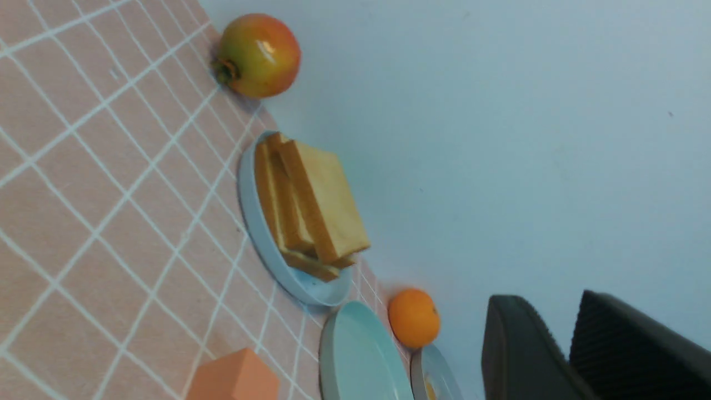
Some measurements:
1. Which is nearer to the camera, would you say: the surface at (x=80, y=43) or the surface at (x=327, y=29)?
surface at (x=80, y=43)
2. What is the distance between the camera and the surface at (x=165, y=328), in millimeters? A rough figure will do.
294
3. Camera distance of the surface at (x=261, y=33), in millimeters? A rough figure will do.
463
4. Give me the depth of the surface at (x=562, y=241). Use millimeters. A rough figure will do.
633
5. Need depth of the surface at (x=607, y=236) from the camera. Use millimeters. A rough figure will do.
625
